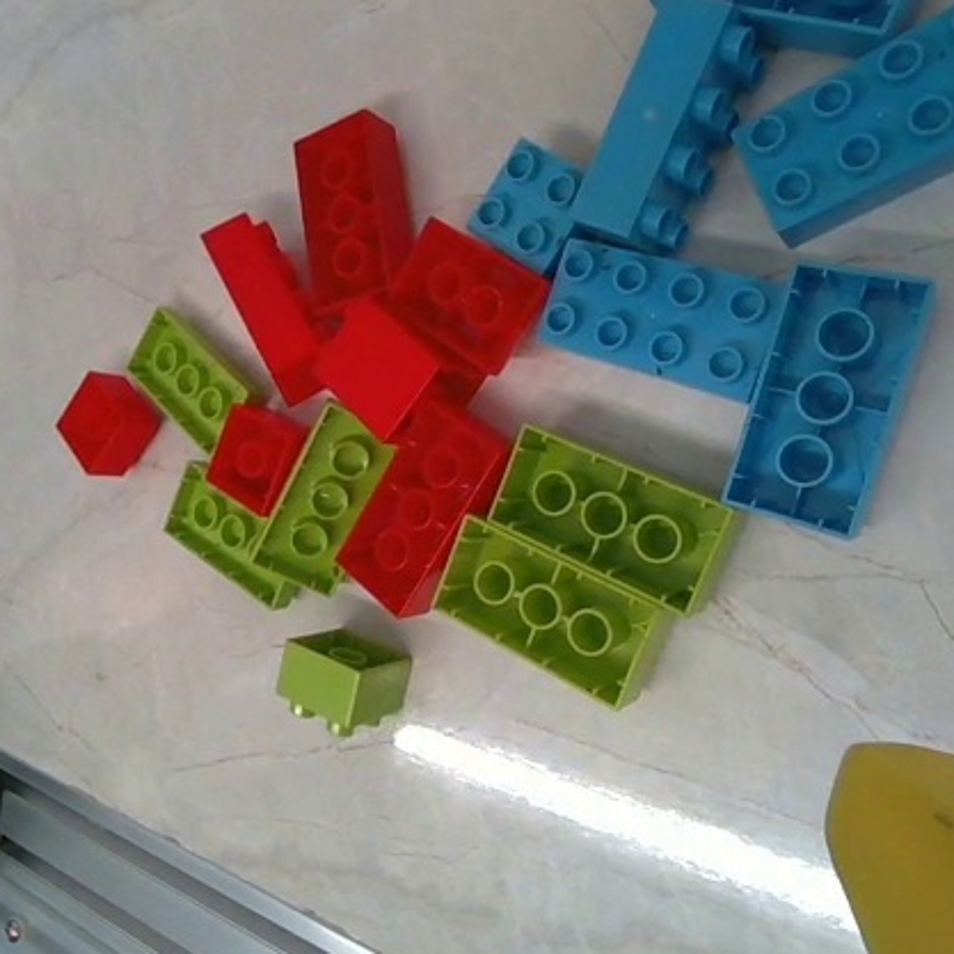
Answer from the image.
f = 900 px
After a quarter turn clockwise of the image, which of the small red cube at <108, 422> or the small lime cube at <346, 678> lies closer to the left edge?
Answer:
the small lime cube
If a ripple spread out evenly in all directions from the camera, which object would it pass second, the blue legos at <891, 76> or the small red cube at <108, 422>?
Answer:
the small red cube
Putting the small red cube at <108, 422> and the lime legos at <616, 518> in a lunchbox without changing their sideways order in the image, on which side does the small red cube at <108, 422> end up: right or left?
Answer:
left
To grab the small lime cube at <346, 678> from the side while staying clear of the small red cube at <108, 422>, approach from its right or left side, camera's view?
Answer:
right
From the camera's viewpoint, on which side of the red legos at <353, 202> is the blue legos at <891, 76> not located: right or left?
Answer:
left
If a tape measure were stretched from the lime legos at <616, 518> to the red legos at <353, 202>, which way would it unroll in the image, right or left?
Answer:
left
